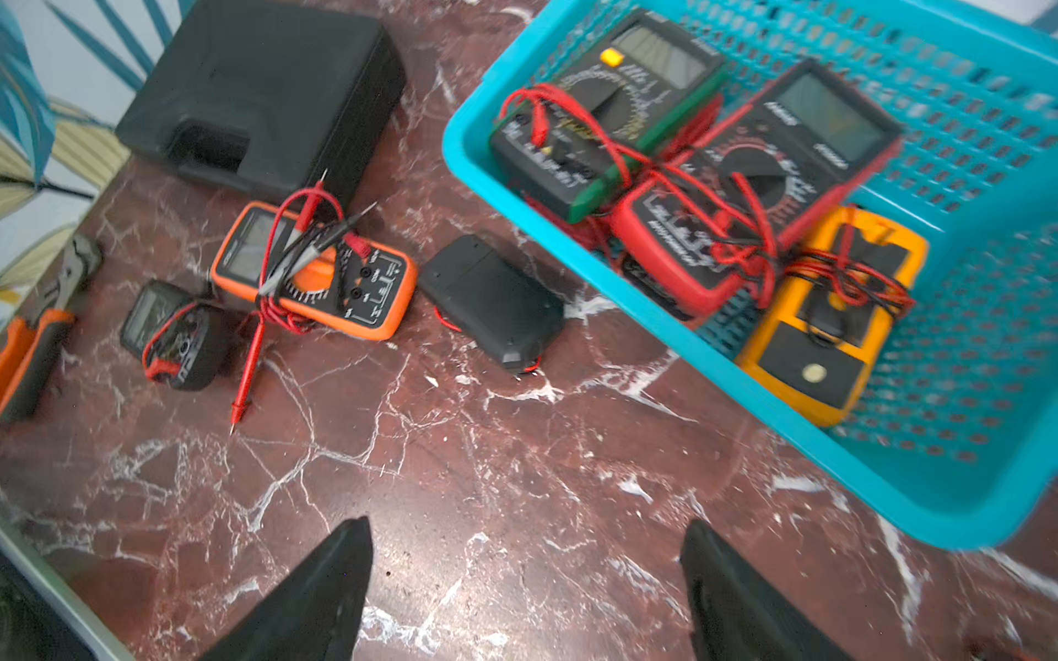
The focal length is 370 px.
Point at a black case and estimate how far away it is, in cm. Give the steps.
Position in the image: (266, 99)
Opposite edges: (159, 60), (382, 129)
Apparent span = sqrt((382 - 159)^2 + (129 - 60)^2) = 233 px
True span: about 23.4 cm
Distance from the camera = focal length * true span / apparent span = 370 * 23.4 / 233 = 37.2 cm
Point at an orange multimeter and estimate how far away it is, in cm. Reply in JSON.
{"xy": [350, 292], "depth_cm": 31.5}
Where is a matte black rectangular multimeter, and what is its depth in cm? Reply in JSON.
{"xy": [648, 74], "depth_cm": 25.4}
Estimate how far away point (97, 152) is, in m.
0.476
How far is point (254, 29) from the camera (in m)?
0.367
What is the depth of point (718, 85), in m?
0.263
